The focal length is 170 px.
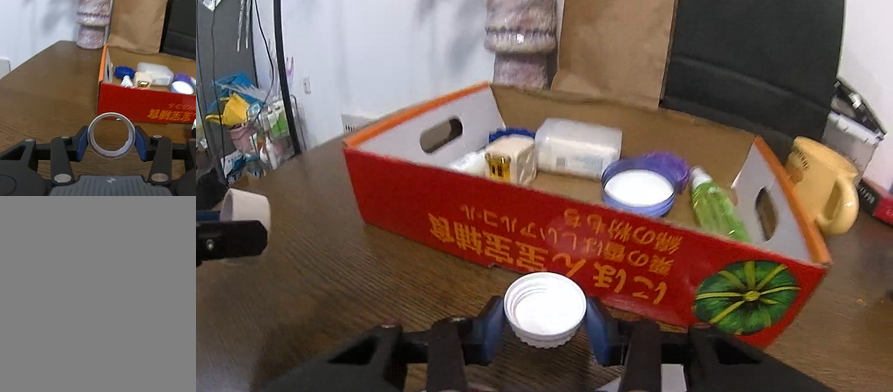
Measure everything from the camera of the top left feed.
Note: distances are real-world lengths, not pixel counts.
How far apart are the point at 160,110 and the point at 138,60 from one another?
0.227m

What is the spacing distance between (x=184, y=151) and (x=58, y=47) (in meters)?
0.604

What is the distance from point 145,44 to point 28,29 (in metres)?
0.577

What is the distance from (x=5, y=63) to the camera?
34.33 inches

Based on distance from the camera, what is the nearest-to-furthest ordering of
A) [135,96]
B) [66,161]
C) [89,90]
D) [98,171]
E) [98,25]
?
[66,161], [98,171], [135,96], [89,90], [98,25]

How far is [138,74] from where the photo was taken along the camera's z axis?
361mm

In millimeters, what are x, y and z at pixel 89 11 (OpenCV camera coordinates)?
(-35, -304, 533)

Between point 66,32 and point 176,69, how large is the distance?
0.518 m

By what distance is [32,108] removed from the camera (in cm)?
29.3

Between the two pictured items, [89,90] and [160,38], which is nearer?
[89,90]

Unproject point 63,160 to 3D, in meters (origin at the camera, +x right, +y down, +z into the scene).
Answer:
(-0.017, 0.031, 0.077)

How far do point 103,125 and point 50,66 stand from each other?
26.9 cm

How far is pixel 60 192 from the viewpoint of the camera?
0.053 metres

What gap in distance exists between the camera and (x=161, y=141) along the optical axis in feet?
0.313

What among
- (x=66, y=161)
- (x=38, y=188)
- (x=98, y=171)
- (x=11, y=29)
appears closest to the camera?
(x=38, y=188)

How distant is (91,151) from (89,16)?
0.484 m

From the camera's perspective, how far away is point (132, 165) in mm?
211

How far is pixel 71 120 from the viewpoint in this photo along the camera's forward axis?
0.915ft

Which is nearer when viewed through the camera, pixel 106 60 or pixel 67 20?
pixel 106 60

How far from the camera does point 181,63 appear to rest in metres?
0.442

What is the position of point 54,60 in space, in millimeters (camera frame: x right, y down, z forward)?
(-135, -114, 493)

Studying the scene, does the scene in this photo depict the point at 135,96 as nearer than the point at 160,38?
Yes

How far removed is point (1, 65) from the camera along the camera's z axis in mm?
885
